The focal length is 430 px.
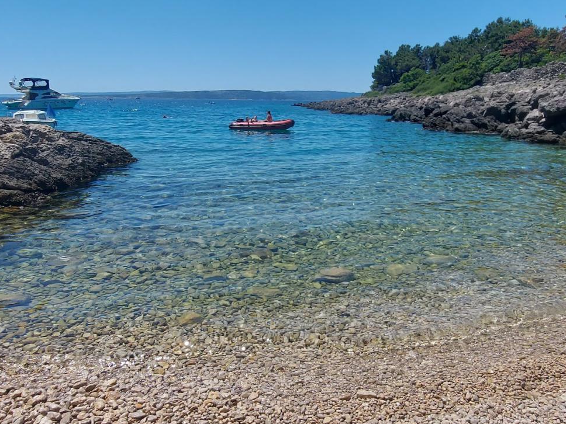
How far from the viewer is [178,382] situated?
201 inches

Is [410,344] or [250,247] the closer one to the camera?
[410,344]

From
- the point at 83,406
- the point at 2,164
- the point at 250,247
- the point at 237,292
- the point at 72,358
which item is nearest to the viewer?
the point at 83,406

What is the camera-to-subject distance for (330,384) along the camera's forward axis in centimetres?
507

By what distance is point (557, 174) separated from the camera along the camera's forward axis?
18.1 meters

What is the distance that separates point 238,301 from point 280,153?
20.3m

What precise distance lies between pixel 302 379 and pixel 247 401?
0.74m

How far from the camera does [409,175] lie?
738 inches

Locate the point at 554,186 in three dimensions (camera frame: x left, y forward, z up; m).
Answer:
(-9.79, 15.74, 0.92)

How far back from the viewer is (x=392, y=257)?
9.06 meters

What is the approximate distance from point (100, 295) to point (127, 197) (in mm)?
8079

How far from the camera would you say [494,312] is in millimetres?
6739

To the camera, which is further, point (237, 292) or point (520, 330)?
point (237, 292)

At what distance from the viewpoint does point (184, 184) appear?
677 inches

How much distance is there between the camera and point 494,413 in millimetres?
4505

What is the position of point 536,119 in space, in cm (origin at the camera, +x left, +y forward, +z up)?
(-1887, 3246, 690)

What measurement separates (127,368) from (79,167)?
14695mm

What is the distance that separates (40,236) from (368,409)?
364 inches

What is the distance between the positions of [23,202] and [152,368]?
10.8m

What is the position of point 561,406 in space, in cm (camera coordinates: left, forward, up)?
(-292, 456, -204)

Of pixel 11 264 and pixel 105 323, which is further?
pixel 11 264

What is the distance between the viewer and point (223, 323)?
6.50 metres

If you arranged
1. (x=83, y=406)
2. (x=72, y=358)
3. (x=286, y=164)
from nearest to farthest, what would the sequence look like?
(x=83, y=406) → (x=72, y=358) → (x=286, y=164)
